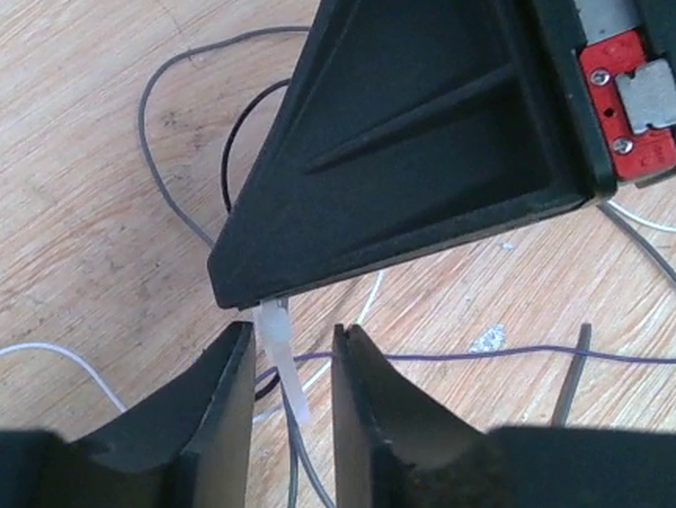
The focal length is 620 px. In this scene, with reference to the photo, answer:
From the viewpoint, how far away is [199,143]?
11.72 inches

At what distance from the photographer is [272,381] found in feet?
0.803

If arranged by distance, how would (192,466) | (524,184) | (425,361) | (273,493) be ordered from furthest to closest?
(425,361) > (273,493) > (524,184) > (192,466)

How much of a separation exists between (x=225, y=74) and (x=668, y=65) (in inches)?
10.38

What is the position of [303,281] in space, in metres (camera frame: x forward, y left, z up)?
(0.135, 0.008, -0.006)

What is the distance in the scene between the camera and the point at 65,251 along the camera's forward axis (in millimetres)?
266

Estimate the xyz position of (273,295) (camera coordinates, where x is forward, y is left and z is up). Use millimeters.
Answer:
(140, 15, -10)

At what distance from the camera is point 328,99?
0.429 ft

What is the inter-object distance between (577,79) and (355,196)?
0.051m

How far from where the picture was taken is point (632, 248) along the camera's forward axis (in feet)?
0.943

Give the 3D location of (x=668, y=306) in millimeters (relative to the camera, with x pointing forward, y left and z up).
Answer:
(275, -143, -23)

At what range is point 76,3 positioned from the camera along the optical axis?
33.6 centimetres

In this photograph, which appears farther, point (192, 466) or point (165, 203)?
point (165, 203)

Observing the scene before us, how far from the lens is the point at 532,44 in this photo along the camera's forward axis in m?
0.102

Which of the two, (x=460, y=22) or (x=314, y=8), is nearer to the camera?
(x=460, y=22)

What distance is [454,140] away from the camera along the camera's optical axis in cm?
12.0

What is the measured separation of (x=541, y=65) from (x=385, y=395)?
0.059 meters

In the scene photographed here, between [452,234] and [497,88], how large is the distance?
0.027 meters

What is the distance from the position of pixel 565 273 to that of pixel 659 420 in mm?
70

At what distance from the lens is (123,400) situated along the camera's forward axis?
0.237 m

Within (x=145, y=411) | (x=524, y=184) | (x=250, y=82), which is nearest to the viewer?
(x=145, y=411)

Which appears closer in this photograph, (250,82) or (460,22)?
(460,22)

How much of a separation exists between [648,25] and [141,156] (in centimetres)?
24.7
